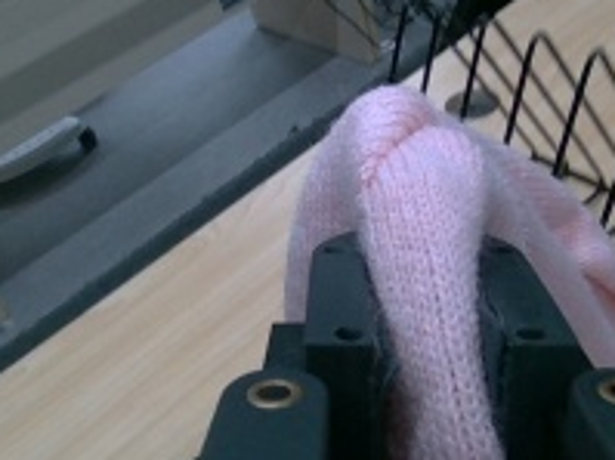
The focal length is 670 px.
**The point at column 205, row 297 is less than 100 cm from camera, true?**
Yes

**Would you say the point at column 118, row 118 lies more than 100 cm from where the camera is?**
Yes

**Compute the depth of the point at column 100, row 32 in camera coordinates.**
140.2 cm

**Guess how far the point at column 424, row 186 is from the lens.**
10.3 cm

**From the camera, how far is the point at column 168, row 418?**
43.6 cm

